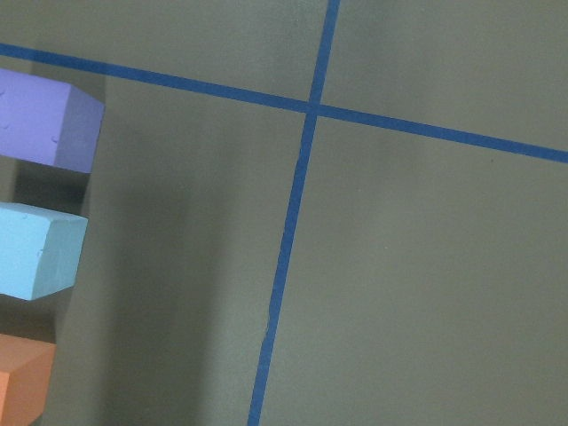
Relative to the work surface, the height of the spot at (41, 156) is 6.1 centimetres.
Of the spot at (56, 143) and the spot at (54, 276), the spot at (56, 143) is higher.
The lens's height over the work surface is 35.4 centimetres.
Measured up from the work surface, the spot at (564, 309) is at 0.0 centimetres.
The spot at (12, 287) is 6.4 centimetres above the work surface.
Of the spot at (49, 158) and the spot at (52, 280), the spot at (52, 280) is lower.
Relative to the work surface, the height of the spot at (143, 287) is 0.0 centimetres.
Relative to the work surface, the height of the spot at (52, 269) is 4.2 centimetres.
